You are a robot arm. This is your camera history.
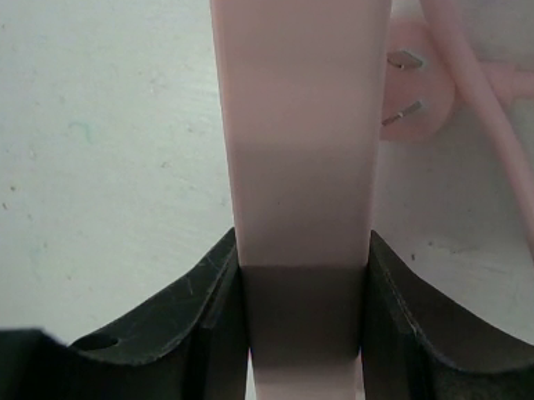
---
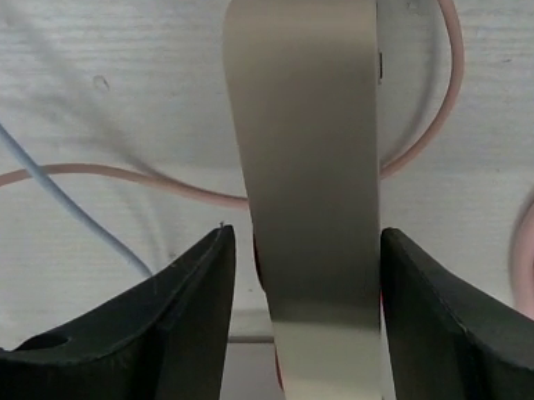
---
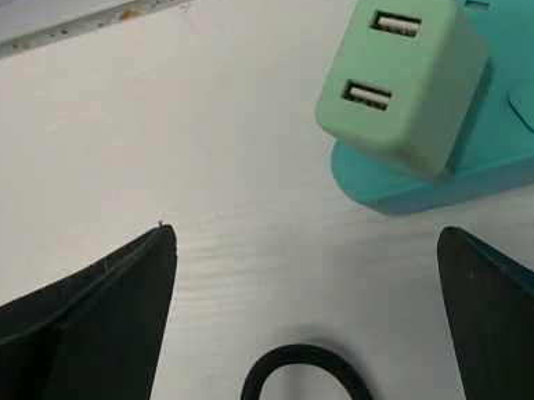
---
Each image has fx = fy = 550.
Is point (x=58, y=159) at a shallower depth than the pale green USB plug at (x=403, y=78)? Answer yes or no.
no
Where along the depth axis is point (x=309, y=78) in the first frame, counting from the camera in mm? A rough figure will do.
84
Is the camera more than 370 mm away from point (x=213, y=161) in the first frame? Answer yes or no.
no
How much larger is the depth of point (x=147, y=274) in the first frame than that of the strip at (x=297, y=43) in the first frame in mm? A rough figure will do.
176
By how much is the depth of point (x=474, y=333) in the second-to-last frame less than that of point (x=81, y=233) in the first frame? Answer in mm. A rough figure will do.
185
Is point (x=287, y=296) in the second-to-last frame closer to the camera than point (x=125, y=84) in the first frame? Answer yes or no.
yes
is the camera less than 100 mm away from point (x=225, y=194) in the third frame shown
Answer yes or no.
no
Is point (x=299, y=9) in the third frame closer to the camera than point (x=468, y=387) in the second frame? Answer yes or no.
no
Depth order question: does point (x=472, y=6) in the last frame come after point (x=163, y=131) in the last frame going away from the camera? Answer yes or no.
no
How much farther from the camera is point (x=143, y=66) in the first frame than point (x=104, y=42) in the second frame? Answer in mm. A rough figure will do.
58
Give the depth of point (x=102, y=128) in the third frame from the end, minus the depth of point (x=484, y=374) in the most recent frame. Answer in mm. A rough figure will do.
125
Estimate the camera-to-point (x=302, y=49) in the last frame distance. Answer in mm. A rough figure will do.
215
